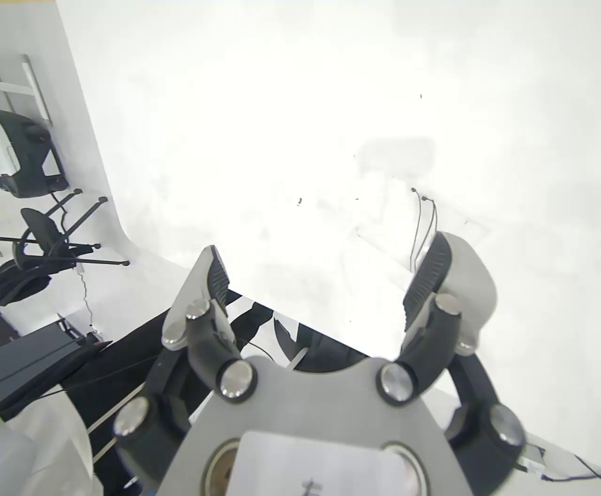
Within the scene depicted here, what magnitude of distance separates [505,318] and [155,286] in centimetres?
255.5

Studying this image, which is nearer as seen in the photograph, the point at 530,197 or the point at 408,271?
the point at 530,197

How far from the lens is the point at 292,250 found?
0.312 m

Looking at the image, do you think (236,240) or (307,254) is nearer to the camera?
(307,254)

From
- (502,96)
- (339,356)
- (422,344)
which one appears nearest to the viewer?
(422,344)

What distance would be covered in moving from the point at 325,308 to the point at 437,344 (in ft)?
0.898

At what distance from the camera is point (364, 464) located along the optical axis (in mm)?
44

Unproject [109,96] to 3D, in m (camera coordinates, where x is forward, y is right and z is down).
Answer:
(0.369, -0.369, -0.239)

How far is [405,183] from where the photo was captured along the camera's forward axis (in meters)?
0.219

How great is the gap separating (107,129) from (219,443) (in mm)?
576

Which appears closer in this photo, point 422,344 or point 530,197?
point 422,344

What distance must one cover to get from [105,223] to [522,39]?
2.872m

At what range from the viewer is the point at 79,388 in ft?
1.748

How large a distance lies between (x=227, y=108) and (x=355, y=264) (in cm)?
26.7

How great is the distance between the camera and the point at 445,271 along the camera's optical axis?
79 mm

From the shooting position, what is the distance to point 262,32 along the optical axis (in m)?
0.228

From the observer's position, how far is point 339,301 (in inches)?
12.10

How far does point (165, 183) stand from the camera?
0.382 metres

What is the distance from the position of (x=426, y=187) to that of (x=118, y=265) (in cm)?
297.3

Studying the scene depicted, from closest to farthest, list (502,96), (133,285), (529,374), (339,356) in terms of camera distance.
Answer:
1. (502,96)
2. (529,374)
3. (339,356)
4. (133,285)

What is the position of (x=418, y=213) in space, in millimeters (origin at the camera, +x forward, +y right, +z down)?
(223, 107, -20)

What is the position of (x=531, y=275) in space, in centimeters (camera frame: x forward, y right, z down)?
(19.9, 20.3, 4.1)

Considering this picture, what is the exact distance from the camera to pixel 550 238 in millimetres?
185
